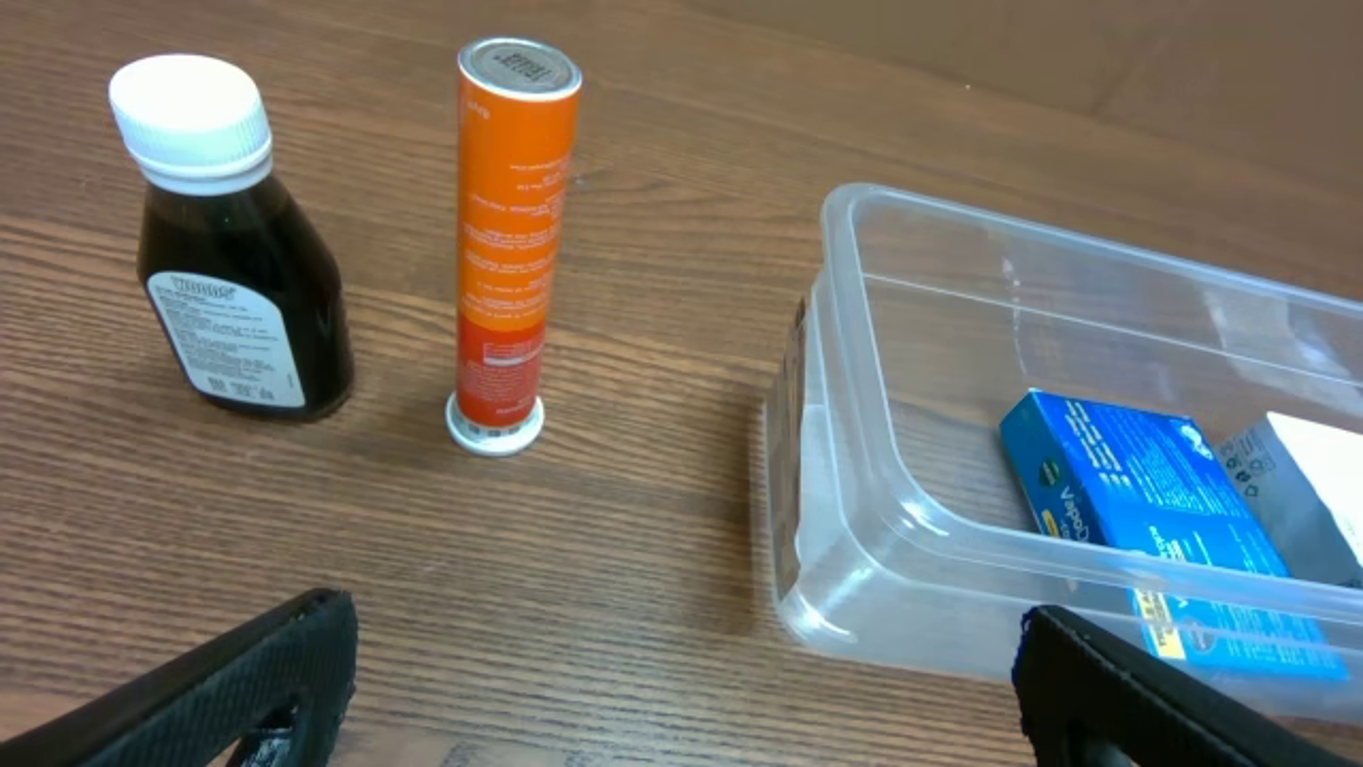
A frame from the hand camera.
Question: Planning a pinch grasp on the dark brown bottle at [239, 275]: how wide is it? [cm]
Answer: 4.5

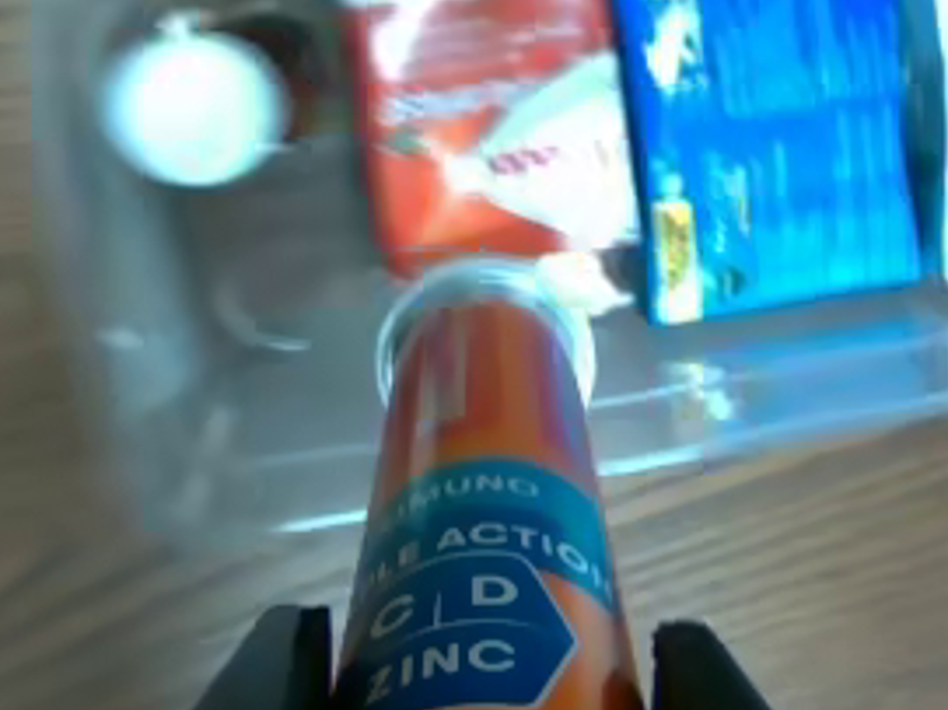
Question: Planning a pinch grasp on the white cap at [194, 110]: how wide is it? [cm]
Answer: 3.3

